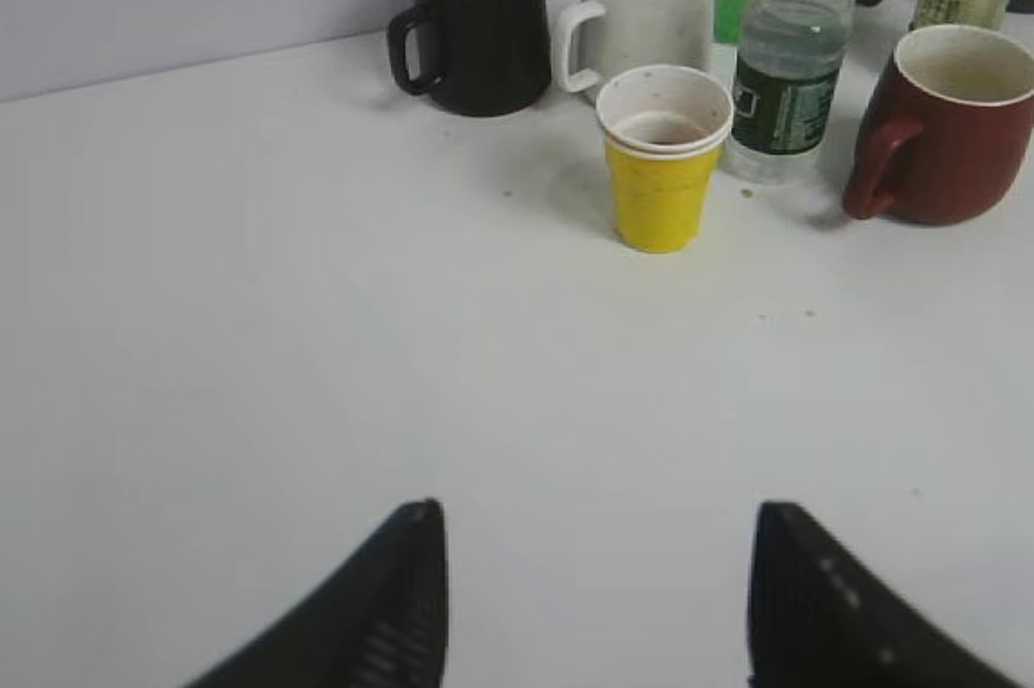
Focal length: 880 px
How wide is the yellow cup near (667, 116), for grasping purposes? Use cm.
5.7 cm
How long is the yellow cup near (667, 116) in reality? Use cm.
9.8 cm
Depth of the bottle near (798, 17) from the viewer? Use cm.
46.7 cm
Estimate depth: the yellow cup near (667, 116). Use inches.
19.6 in
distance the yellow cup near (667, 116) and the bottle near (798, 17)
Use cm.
8.5 cm
